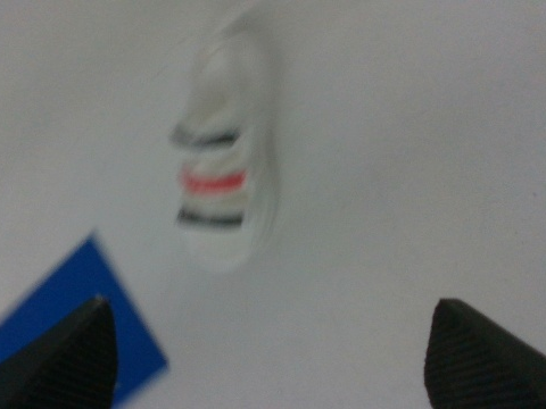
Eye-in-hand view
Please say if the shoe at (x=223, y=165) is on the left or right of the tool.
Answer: From what I can see, left.
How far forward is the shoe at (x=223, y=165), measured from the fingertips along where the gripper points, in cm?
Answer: Around 16 cm forward.
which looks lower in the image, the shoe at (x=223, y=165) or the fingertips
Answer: The fingertips are lower in the image.
